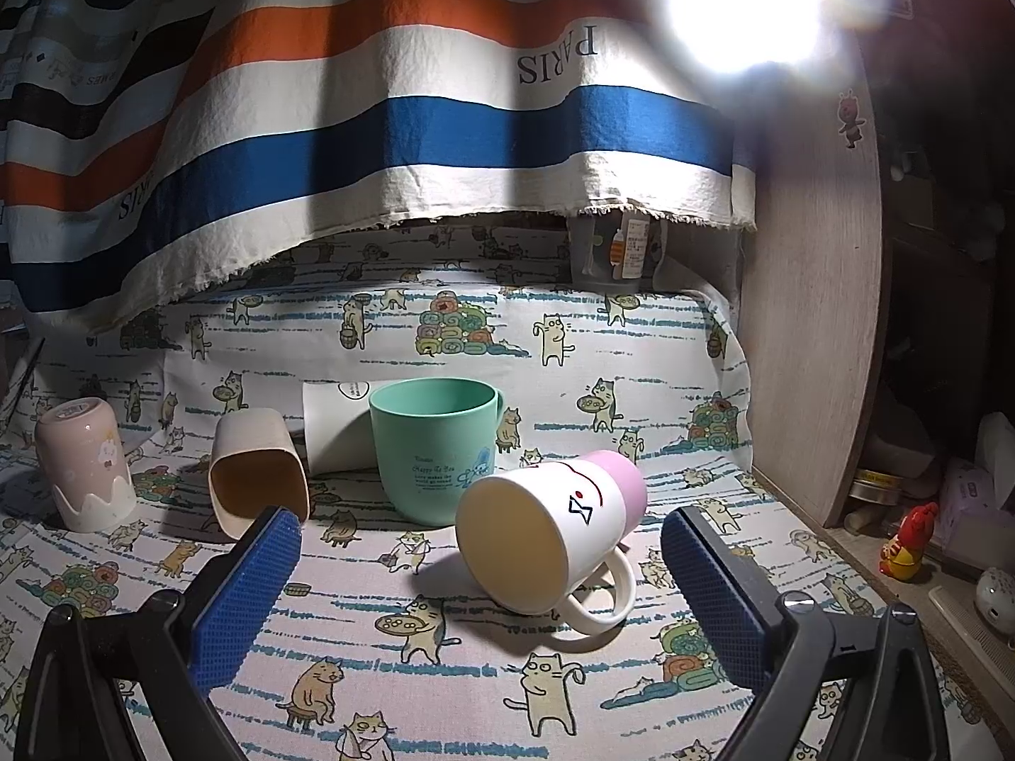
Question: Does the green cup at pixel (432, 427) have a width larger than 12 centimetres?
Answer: No

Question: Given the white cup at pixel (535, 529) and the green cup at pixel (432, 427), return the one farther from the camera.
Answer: Farther: the green cup

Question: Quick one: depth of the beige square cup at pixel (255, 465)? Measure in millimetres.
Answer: Maybe 317 millimetres.

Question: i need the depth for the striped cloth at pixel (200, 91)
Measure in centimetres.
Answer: I'd estimate 26.2 centimetres.

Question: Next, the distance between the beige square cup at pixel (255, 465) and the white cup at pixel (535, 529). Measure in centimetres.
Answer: Around 24.1 centimetres, point to point.

